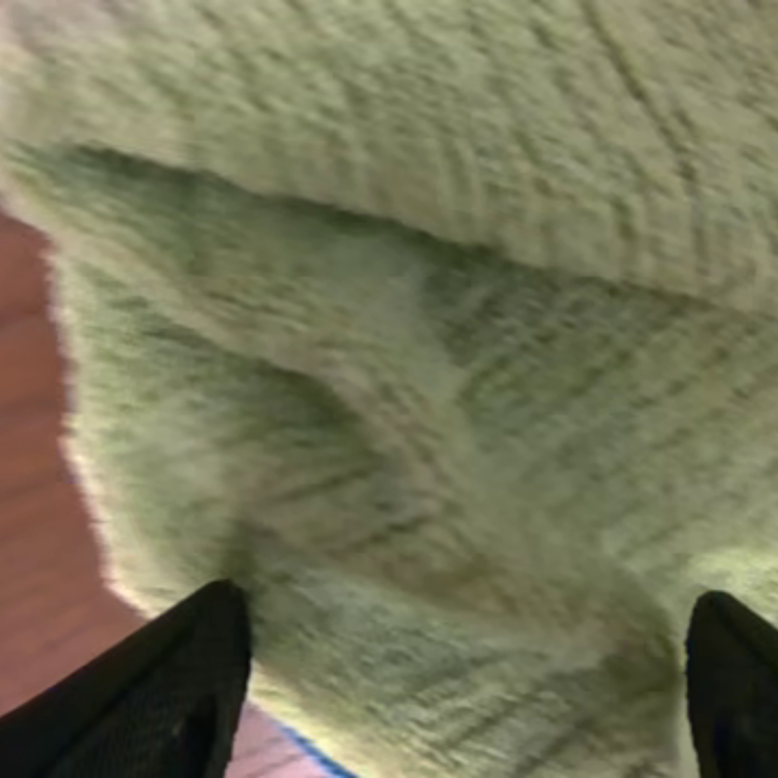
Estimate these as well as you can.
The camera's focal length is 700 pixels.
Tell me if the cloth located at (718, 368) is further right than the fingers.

yes

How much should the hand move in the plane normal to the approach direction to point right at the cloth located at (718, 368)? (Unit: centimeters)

It's 3.3 centimeters right and 3.5 centimeters up.

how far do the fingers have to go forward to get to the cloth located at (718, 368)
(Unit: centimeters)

Something like 1.2 centimeters.

